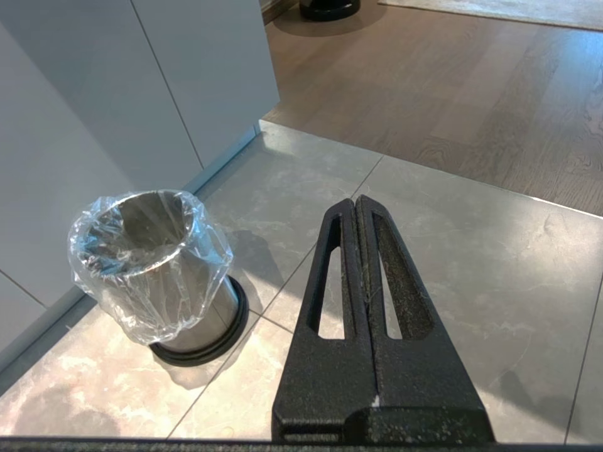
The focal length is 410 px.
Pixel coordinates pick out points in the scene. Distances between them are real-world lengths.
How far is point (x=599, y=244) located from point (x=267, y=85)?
~90.7 centimetres
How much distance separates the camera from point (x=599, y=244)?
~83.3 centimetres
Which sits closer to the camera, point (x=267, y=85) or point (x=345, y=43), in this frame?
point (x=267, y=85)
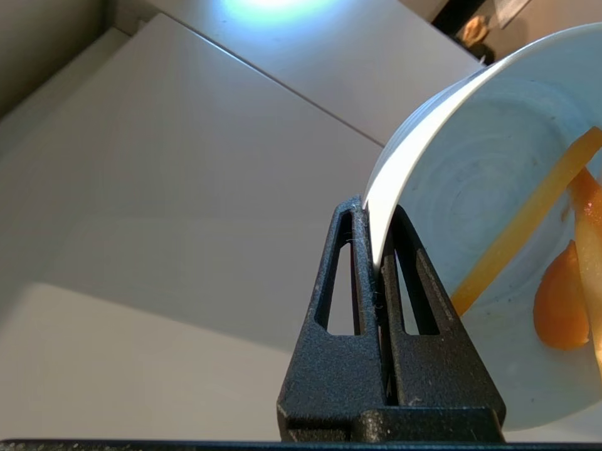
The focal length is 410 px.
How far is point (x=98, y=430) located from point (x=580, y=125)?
~24.2 centimetres
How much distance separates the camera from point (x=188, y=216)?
~26.3 centimetres
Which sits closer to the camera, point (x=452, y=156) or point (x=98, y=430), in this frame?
point (x=452, y=156)
